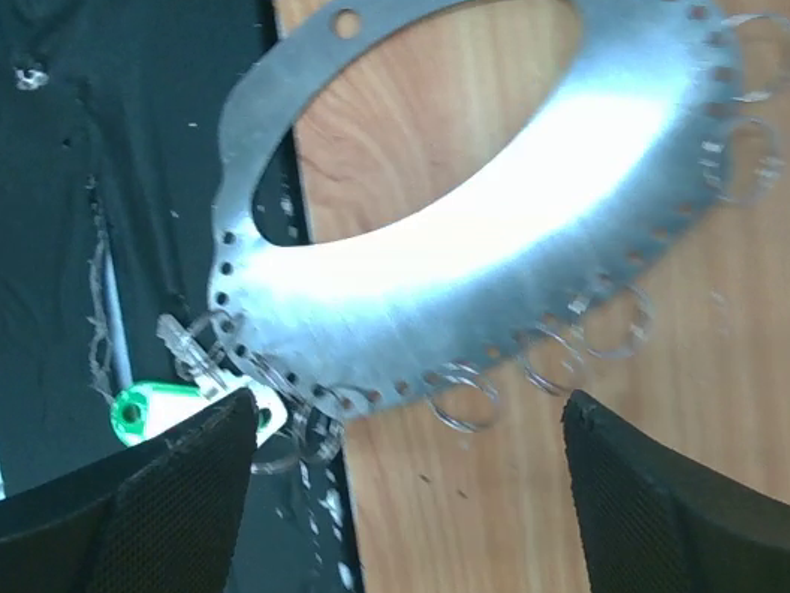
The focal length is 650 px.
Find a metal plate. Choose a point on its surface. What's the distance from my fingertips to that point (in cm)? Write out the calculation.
Where the fingertips would meet: pixel (408, 406), depth ≈ 14.9 cm
Metal plate: pixel (380, 306), depth ≈ 19.9 cm
Forward = object depth - fingertip depth = 19.9 - 14.9 = 5.0 cm
Right of the fingertips ≈ -1.0 cm
Down from the fingertips ≈ -2.4 cm
Total distance = √(forward² + right² + down²) = √(5.0² + (-1.0)² + (-2.4)²) = 5.6 cm
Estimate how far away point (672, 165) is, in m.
0.184
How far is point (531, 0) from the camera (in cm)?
18.6
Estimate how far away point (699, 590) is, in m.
0.070
